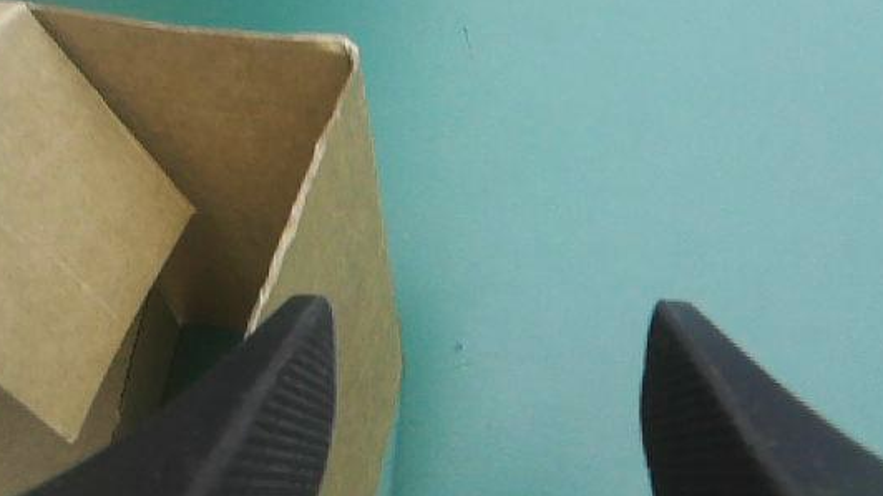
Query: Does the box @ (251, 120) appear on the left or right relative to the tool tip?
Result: left
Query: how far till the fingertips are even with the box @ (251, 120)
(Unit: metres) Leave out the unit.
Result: 0.135
